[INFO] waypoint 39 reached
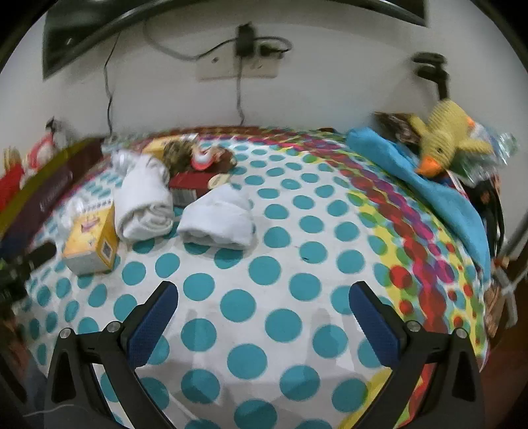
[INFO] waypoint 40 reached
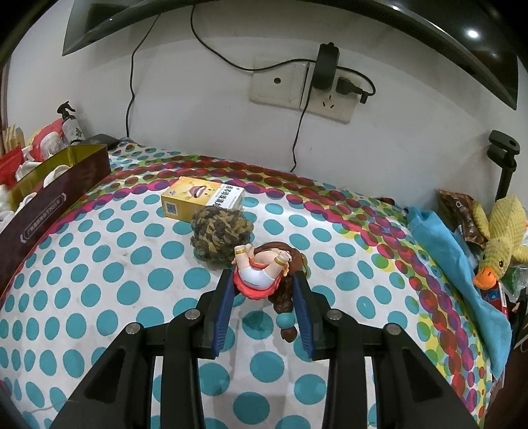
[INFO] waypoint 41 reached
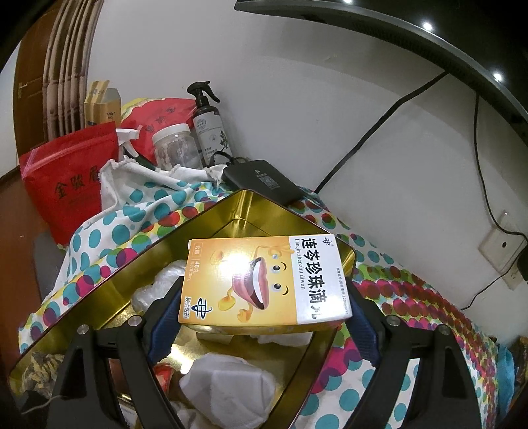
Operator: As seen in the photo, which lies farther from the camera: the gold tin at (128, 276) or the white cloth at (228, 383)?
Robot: Looks like the gold tin.
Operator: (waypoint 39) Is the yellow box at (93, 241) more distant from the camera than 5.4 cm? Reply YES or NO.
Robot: YES
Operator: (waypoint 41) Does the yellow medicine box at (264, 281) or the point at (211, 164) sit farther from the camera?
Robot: the point at (211, 164)
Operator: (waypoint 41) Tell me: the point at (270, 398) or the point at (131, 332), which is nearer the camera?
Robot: I'd say the point at (131, 332).
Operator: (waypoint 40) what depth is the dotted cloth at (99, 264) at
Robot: 15.4 cm or so.
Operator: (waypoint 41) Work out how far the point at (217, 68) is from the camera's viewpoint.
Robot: The depth is 34.0 cm.
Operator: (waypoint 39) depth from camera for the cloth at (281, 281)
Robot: 14.9 cm, roughly.
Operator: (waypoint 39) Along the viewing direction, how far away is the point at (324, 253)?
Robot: It's about 16.8 cm away.
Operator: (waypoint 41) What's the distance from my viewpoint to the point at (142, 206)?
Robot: Estimated at 24.8 cm.
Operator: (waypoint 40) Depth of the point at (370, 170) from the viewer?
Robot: I'd estimate 32.1 cm.
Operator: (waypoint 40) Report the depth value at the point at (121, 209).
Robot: Estimated at 22.1 cm.
